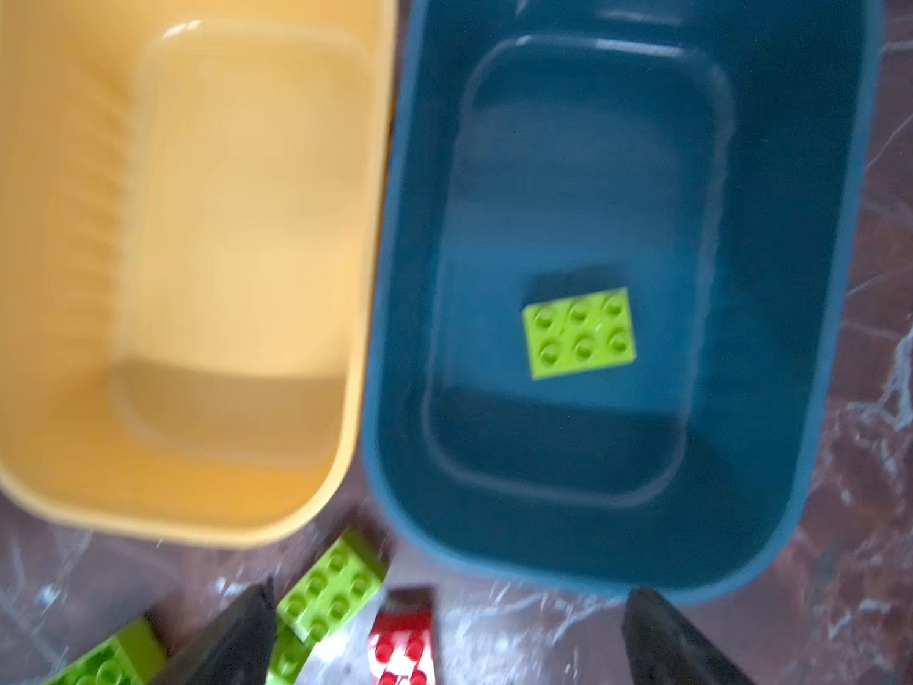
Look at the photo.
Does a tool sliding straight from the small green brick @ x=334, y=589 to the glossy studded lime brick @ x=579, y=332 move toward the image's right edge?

yes

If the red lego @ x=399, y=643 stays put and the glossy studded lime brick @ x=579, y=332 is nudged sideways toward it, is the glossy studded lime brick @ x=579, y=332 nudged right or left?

left

